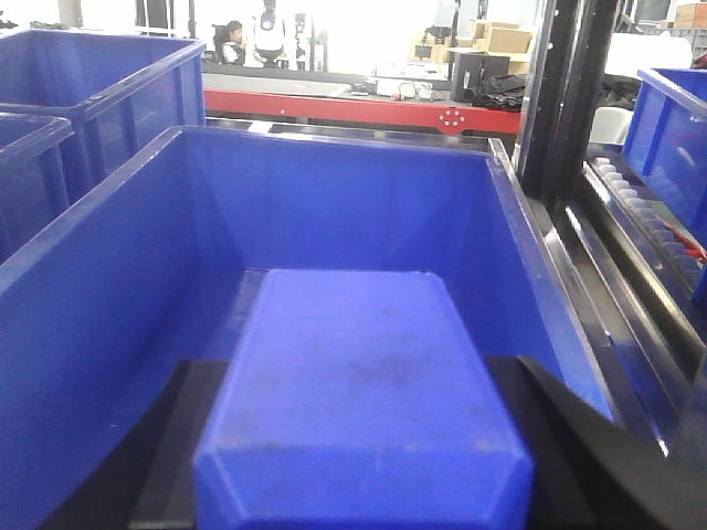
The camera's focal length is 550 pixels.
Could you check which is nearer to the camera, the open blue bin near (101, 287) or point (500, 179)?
open blue bin near (101, 287)
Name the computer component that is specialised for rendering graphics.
The GPU (graphics processing unit)
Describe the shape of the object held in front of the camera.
A rectangular block or box
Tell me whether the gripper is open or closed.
The gripper looks closed around the object between its dark fingers.
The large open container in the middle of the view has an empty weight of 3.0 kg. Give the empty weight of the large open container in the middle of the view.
Its empty weight is 3.0 kg.
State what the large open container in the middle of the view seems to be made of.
It seems to be made of plastic.
